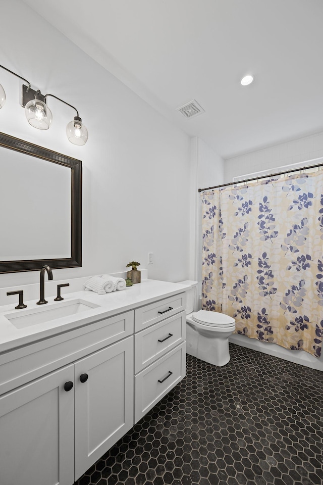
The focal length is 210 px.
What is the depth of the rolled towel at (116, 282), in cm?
155.7
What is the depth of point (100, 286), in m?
1.477
